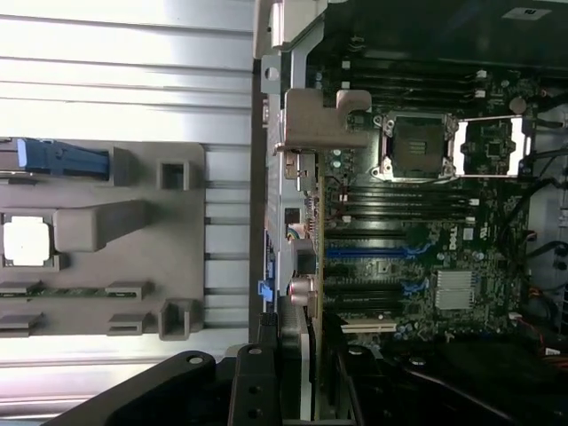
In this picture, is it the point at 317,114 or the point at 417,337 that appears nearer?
the point at 317,114

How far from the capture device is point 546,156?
0.358 m

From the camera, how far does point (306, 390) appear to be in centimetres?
12.0

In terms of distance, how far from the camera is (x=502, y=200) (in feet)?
1.296

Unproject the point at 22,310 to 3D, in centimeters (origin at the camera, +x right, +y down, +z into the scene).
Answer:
(-27.3, 9.8, 36.2)

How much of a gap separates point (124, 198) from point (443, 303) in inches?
14.45

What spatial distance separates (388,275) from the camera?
39.0cm

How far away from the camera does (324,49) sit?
13.60 inches

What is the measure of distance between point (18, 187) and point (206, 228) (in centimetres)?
19.3

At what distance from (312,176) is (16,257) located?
35.8 centimetres

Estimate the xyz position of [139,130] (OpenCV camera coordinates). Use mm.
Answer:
(-151, -92, 365)

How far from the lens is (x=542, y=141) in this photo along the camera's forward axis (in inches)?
15.89

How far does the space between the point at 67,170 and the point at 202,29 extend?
0.207m

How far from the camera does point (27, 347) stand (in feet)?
1.228

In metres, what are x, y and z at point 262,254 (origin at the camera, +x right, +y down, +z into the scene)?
(-0.023, 0.040, 0.376)

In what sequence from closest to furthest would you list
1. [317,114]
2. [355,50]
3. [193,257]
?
[317,114]
[355,50]
[193,257]

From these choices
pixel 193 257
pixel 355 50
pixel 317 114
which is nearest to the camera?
pixel 317 114

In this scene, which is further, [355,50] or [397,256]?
[397,256]

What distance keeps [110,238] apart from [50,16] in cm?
25.6

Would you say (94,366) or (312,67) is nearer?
(312,67)

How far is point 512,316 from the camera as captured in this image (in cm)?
40.6

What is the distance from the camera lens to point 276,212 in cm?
23.5

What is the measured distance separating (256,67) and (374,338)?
318 mm
